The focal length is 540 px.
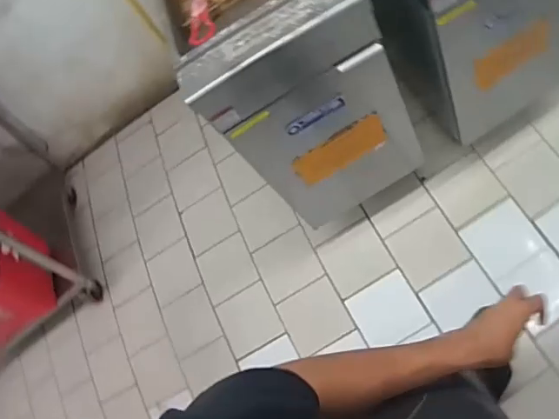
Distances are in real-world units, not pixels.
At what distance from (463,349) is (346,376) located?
0.506ft

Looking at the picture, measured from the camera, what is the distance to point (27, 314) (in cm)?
165.2

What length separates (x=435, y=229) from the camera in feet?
4.848

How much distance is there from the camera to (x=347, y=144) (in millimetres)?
1210

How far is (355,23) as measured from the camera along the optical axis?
957 millimetres

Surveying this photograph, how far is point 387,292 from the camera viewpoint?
1470 millimetres

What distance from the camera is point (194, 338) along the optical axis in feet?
5.396

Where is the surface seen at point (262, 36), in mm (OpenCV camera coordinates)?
(-38, -302, 923)

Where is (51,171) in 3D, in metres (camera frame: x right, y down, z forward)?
(-0.854, -0.107, 1.856)

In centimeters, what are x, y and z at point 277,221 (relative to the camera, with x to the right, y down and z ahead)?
(-0.7, 3.8, 171.3)

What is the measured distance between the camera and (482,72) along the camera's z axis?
1.182m

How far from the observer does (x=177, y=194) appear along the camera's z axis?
188.0cm

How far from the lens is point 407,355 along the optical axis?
532 mm
